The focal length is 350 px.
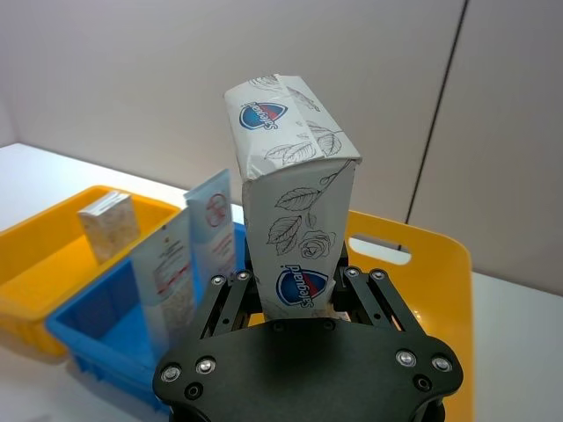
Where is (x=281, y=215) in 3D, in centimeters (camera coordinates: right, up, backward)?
(0.0, -0.2, -11.4)

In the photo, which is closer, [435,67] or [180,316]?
[180,316]

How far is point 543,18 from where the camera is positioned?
0.373m

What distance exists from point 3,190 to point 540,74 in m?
0.891

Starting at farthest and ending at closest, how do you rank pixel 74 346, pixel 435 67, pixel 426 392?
1. pixel 435 67
2. pixel 74 346
3. pixel 426 392

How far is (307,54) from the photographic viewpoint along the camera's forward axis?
1.610ft

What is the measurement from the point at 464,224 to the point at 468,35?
26.2cm

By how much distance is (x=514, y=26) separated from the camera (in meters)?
0.386

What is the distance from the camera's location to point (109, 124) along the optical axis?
0.719 meters

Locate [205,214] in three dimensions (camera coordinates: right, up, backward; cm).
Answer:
(-8.0, -0.5, -35.9)

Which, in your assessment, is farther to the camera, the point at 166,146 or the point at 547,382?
the point at 166,146

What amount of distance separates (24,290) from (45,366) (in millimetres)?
122

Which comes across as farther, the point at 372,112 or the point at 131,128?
the point at 131,128

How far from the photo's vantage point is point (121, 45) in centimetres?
61.1

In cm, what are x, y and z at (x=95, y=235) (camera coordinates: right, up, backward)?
(-23.4, -3.2, -42.8)

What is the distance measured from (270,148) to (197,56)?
1.722ft

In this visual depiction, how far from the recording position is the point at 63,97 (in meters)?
0.734

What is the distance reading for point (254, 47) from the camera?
51.6 cm

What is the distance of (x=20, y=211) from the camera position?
0.616m

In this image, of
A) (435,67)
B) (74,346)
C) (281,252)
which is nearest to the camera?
(281,252)

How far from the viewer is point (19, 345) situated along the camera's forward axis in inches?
15.25

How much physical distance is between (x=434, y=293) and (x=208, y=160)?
448 millimetres

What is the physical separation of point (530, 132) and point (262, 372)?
1.557 ft
